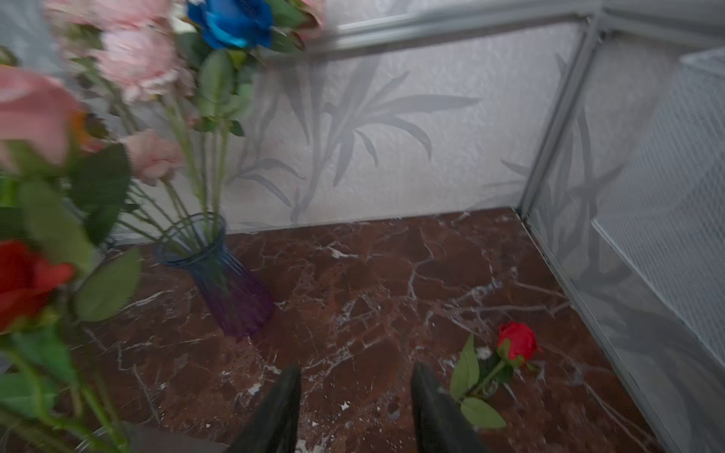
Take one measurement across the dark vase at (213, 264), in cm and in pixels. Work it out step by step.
Physical size ≈ 23.0 cm
Edges: (176, 223), (265, 322)
Size in the image = √((265 − 176)² + (322 − 223)²) = 133 px
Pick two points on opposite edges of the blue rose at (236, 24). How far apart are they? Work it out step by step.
Physical size ≈ 6.6 cm
Edges: (196, 24), (272, 24)
Size in the image = 272 − 196 = 76 px
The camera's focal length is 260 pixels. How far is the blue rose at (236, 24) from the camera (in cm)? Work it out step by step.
Depth = focal length × physical size / size in the image = 260 × 6.6 / 76 = 22.6 cm
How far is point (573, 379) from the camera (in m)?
0.38
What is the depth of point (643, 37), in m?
0.36
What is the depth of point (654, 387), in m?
0.36
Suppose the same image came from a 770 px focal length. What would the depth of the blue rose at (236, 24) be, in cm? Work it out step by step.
Depth = focal length × physical size / size in the image = 770 × 6.6 / 76 = 66.9 cm
